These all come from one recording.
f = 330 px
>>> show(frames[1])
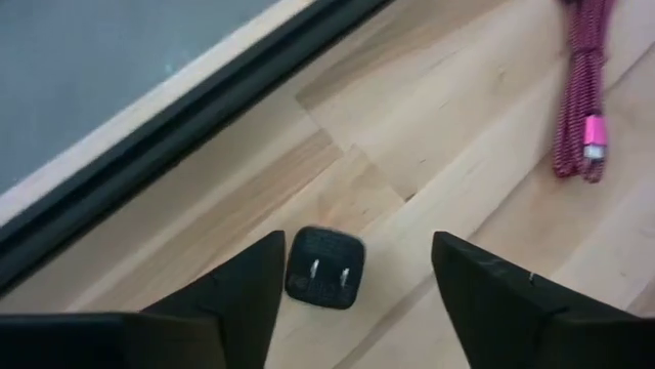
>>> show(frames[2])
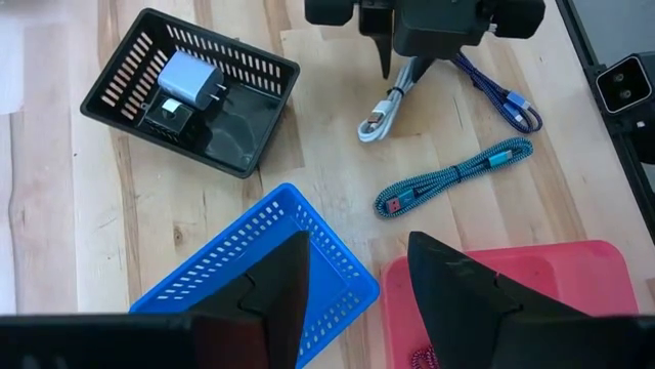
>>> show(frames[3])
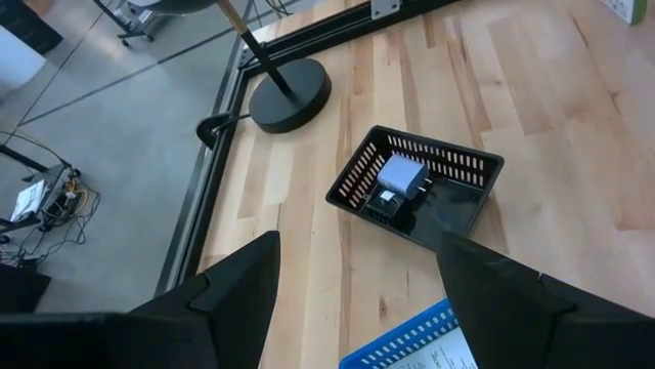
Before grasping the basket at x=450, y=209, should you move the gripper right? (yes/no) yes
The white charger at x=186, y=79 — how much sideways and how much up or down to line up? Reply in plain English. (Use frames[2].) It needs 14.5 centimetres left and 4.5 centimetres up.
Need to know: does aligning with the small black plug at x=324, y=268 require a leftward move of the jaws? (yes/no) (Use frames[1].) yes
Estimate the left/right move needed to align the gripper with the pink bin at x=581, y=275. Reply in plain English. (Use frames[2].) Probably 21.4 centimetres right.
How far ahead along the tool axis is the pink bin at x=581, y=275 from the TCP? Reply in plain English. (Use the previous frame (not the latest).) Approx. 15.3 centimetres.
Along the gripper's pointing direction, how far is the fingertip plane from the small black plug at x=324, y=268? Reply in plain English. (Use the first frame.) Estimated 2.1 centimetres.
